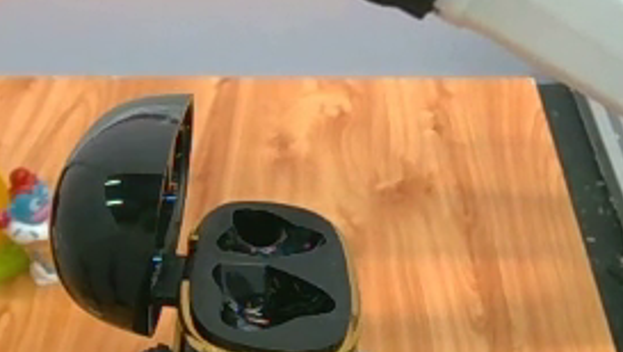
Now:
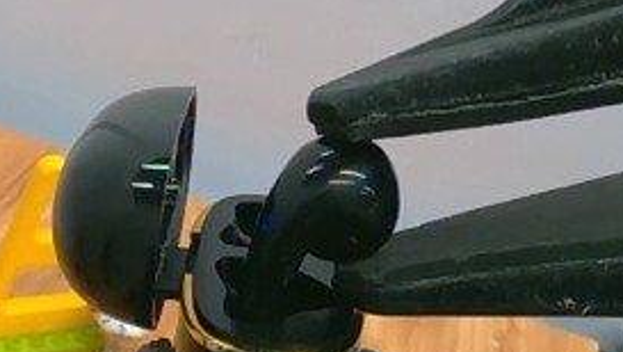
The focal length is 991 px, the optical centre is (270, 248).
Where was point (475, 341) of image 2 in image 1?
[408, 119]
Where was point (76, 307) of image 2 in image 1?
out of view
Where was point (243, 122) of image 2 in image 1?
out of view
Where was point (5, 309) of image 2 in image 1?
out of view
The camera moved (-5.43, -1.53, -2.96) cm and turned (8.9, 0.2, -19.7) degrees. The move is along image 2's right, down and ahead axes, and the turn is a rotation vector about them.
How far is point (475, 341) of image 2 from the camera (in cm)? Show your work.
In image 1: (408, 119)
Lens distortion: small
Corrected for the turn = (408, 119) rotated by (-8.9, -0.2, 19.7) degrees = (413, 324)
Parallax in x = 413 - 475 = -62 px
Pixels from centre = 413 - 270 = 143 px
Depth = (focal length · move right - pixels from centre · move ahead) / parallax = (991 · (-5.43) - 143 · (-2.96)) / (-62) = (-5381.13 - (-423.28)) / (-62) = -4957.85 / (-62) = 80.0 cm
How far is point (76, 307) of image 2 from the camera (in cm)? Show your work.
In image 1: out of view, so can't triangulate
Depth ≈ 64.3 cm
